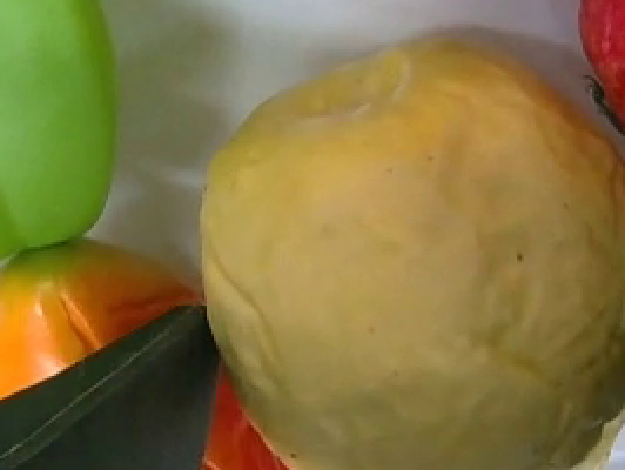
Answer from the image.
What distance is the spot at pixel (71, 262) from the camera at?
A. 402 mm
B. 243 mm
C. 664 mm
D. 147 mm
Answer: D.
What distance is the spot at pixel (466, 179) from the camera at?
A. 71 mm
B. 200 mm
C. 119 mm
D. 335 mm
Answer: C.
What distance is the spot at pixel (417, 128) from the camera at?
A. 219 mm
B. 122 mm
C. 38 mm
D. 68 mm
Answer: B.
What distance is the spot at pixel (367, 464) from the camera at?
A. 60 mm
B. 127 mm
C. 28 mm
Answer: B.
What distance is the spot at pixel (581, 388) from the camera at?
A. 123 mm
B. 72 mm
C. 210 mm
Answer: A.
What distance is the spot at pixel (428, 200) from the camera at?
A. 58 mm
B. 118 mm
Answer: B.
